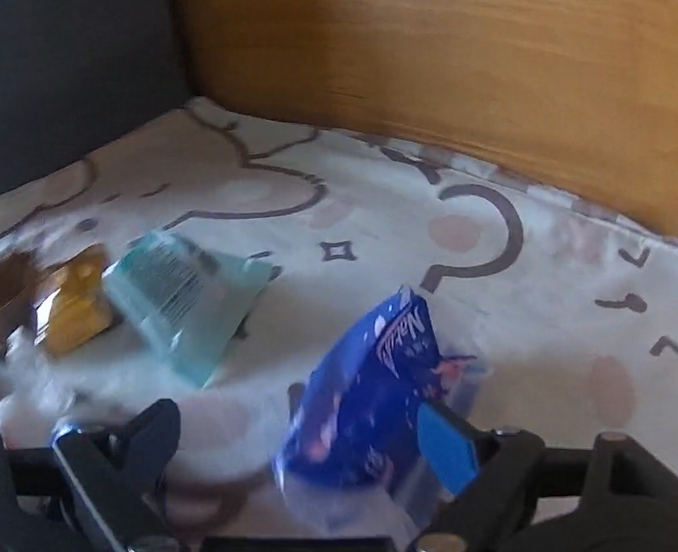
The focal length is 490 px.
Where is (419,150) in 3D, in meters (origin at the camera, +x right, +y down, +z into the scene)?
(0.076, -0.118, 0.447)

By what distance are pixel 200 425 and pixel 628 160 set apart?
1.130ft

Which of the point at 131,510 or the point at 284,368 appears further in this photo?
the point at 284,368

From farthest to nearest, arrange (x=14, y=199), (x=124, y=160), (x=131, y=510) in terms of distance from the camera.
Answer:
(x=124, y=160) → (x=14, y=199) → (x=131, y=510)

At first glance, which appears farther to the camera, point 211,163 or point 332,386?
point 211,163

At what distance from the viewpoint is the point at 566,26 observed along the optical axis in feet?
0.962

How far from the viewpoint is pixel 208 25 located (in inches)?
22.69

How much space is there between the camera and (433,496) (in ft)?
0.652

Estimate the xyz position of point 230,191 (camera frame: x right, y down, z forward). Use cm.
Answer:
(-10.8, -8.4, 47.4)

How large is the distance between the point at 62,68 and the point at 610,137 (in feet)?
1.966

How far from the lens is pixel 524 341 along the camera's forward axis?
27.3cm

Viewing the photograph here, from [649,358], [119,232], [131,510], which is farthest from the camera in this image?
[119,232]

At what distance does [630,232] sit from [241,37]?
48.3cm

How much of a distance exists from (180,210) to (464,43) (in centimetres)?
30.3

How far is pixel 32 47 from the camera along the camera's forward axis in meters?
0.462

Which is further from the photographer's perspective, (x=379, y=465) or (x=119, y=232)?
(x=119, y=232)

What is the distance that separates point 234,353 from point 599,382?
217mm

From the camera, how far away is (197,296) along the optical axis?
0.964ft

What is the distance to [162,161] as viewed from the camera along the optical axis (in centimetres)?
55.9

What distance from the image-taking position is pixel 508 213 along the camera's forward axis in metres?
0.365

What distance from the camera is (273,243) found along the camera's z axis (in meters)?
0.386

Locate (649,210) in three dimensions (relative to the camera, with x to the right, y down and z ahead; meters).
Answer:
(0.240, -0.051, 0.320)

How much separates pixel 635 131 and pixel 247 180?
1.192 ft
